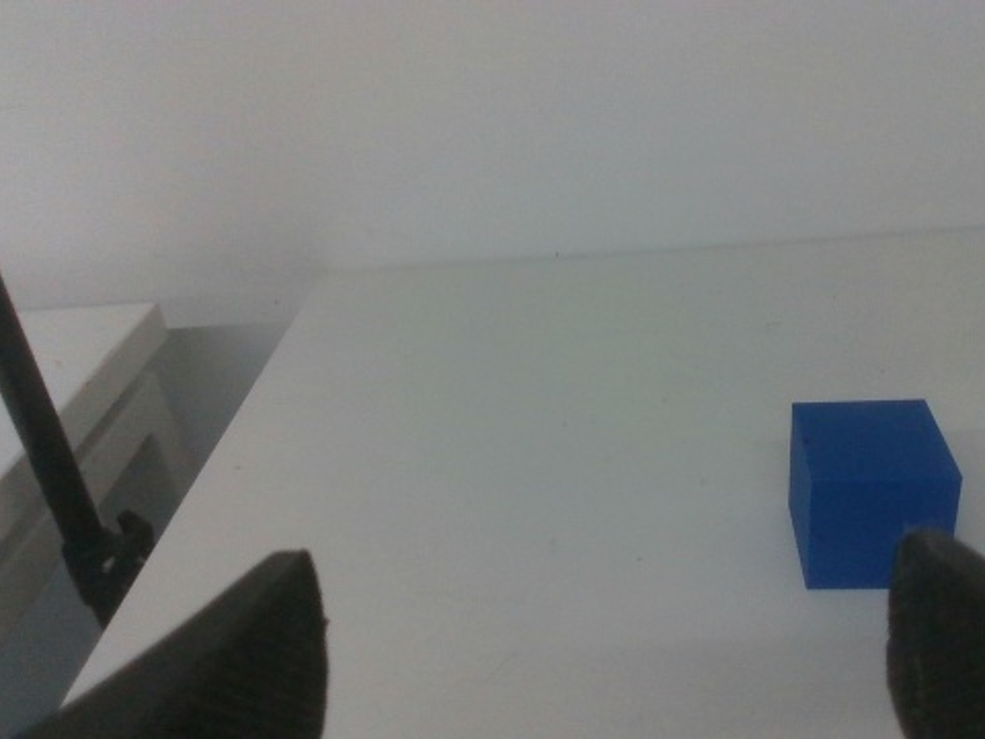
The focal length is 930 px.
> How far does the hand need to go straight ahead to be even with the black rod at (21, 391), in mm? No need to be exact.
294 millimetres
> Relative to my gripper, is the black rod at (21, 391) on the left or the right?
left
